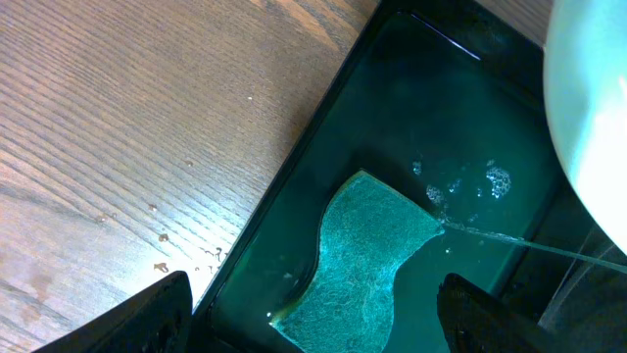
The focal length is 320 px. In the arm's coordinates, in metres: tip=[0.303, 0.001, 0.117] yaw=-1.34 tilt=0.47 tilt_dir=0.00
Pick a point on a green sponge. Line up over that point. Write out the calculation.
Green sponge: at (377, 226)
Going straight down, the gripper lands at: (293, 225)
Gap right in the image ≈ 0.051 m
Gap up in the image ≈ 0.002 m
Image right, in the arm's axes = (cos(yaw), sin(yaw)) = (cos(-1.34), sin(-1.34)) = (0.229, -0.973)
Image up, in the arm's axes = (-sin(yaw), cos(yaw)) = (0.973, 0.229)
Move = gap right · image right + gap up · image up = 0.051 · (0.229, -0.973) + 0.002 · (0.973, 0.229) = (0.014, -0.049) m
Target = tip + move = (0.303, 0.001) + (0.014, -0.049) = (0.317, -0.048) m
Length of the move = √(0.014² + (-0.049)²) = 0.051 m
Lined up already (within 0.02 m)? 0.051 ≥ 0.02, so no
